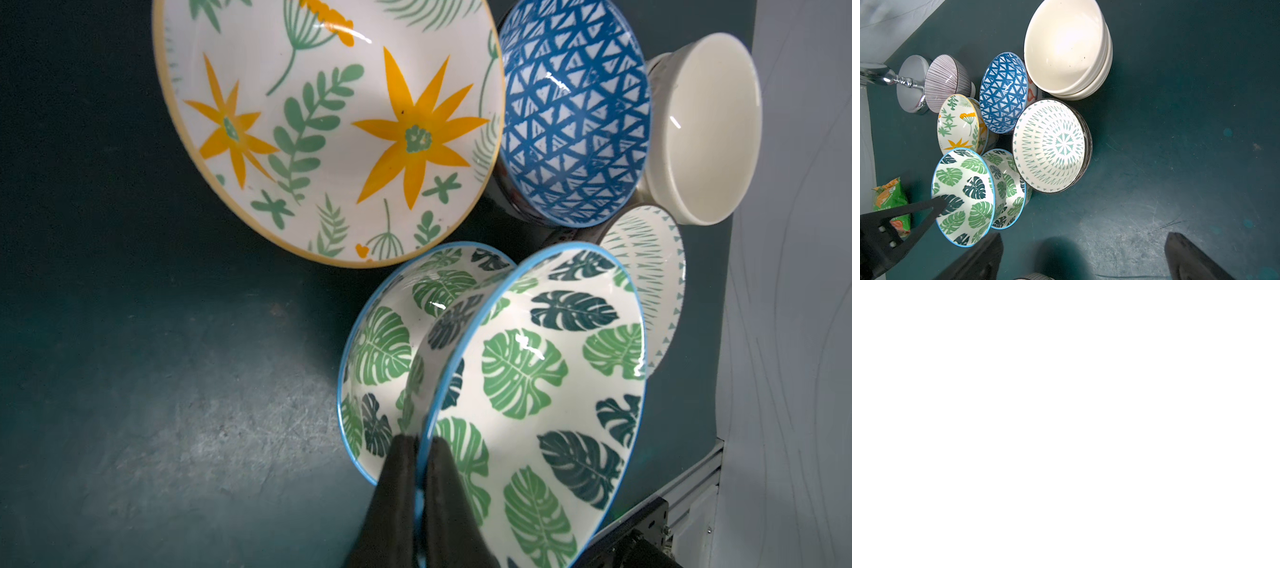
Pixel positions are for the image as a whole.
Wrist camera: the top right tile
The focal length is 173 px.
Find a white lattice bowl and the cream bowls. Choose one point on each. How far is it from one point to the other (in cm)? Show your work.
White lattice bowl: at (1049, 145), depth ≈ 28.6 cm
Cream bowls: at (1068, 45), depth ≈ 26.3 cm
Difference across the image ≈ 14.5 cm
Depth difference = 28.6 - 26.3 = 2.3 cm
Straight-line distance = sqrt(difference across the image^2 + depth difference^2) = sqrt(14.5^2 + 2.3^2) = 14.7 cm
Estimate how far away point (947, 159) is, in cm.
24.6
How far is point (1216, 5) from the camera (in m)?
0.227
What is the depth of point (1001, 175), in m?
0.260
